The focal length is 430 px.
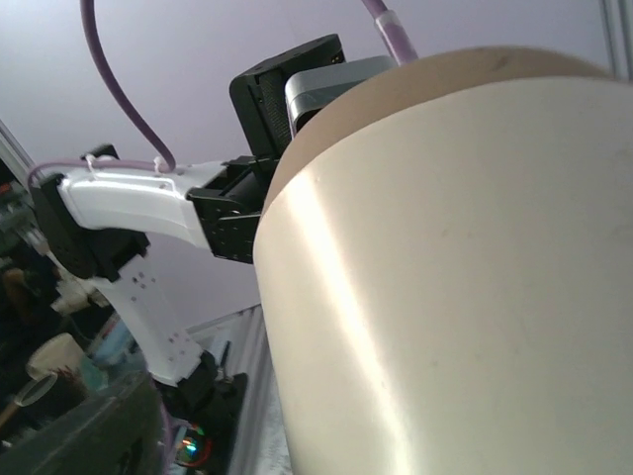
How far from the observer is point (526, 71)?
0.214 feet

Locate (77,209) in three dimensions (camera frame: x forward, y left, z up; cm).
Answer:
(39.7, 23.1, 2.7)

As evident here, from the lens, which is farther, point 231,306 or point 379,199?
point 231,306

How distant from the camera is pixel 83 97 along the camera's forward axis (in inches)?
29.05

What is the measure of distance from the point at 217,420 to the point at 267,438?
8.3cm

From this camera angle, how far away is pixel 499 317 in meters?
0.050

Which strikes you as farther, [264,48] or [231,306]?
[231,306]

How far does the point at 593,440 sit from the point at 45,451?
68 mm

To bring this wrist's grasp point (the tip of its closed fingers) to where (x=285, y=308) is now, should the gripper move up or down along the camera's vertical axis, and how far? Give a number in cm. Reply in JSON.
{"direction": "up", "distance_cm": 2.3}

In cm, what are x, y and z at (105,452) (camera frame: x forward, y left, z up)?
(6.5, 3.4, -3.4)

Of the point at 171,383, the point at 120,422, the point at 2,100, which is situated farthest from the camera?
the point at 2,100

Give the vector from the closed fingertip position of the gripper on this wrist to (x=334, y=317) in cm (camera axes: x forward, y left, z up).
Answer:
(-3.3, -0.5, 2.3)

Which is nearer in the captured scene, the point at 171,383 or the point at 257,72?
the point at 257,72

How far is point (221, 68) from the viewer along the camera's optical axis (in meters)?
0.706

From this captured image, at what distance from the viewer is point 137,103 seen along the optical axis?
74.0cm

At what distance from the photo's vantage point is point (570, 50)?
0.675m

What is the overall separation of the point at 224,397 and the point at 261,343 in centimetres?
15.0

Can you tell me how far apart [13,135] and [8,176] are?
15.4 cm

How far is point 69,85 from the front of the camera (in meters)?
0.729

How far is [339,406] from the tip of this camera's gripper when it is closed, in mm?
38

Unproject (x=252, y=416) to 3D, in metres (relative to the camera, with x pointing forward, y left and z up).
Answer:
(0.665, 0.102, -0.283)

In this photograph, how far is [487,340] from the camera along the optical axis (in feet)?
0.163

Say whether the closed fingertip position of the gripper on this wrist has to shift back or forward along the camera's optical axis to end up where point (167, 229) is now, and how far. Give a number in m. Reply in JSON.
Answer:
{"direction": "forward", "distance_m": 0.255}

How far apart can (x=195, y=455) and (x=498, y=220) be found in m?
0.675

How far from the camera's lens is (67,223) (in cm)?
40.4

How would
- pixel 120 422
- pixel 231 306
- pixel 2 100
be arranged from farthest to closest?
pixel 231 306, pixel 2 100, pixel 120 422

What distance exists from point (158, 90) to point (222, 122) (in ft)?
0.396
